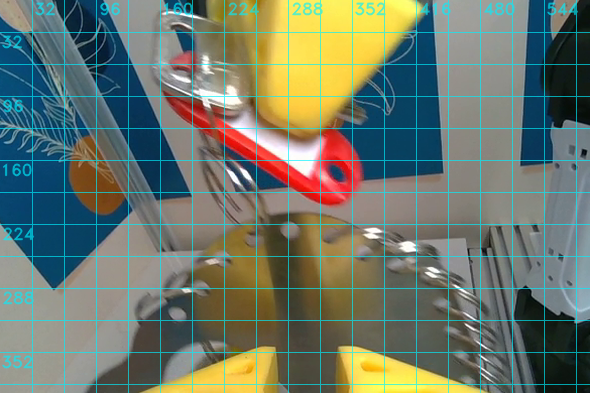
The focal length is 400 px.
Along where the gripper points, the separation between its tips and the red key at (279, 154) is 1.3 cm.
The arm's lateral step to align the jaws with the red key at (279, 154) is 0.6 cm to the left.
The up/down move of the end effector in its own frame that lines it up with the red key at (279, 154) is 4.8 cm up.
